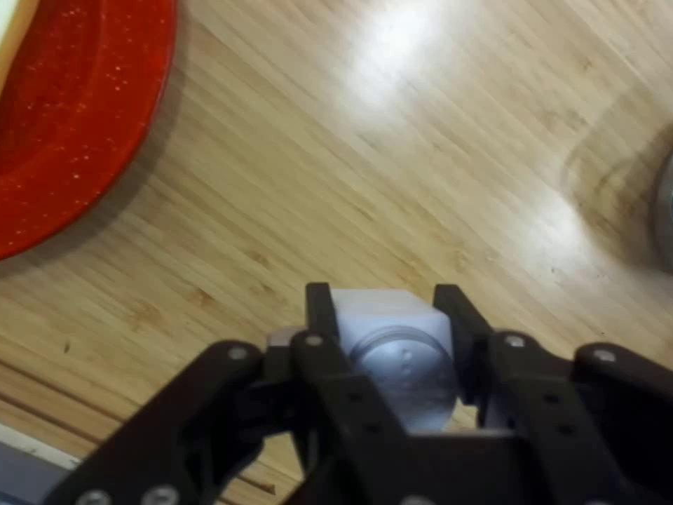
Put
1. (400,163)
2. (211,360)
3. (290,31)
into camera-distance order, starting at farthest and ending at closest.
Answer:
(400,163)
(290,31)
(211,360)

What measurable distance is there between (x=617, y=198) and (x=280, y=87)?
0.21 m

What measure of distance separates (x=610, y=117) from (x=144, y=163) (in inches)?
10.18

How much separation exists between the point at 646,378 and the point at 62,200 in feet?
0.79

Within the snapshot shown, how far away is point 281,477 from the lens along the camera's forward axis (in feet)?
1.07

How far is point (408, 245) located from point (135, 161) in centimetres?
15.7

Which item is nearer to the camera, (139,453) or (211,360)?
(139,453)

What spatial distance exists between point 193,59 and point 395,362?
0.19 metres

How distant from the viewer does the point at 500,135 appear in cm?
29.4

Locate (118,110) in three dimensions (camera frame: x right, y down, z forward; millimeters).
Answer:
(-104, -68, 239)

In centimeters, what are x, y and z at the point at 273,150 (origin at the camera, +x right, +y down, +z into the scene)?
(-3.4, -5.4, 27.2)

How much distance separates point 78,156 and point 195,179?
0.06 metres

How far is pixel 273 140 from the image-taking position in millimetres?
271

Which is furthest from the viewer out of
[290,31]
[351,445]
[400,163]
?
[400,163]

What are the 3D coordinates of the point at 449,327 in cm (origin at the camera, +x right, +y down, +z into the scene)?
(3.3, 2.2, 15.6)

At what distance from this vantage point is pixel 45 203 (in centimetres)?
24.1

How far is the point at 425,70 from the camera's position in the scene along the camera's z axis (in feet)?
0.91

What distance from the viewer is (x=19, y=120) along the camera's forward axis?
0.24 metres

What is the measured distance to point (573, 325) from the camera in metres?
0.34

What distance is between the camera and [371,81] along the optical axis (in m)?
0.27

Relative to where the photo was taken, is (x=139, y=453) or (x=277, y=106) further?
(x=277, y=106)

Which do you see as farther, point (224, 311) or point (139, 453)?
point (224, 311)

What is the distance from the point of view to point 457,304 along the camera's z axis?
0.16 meters
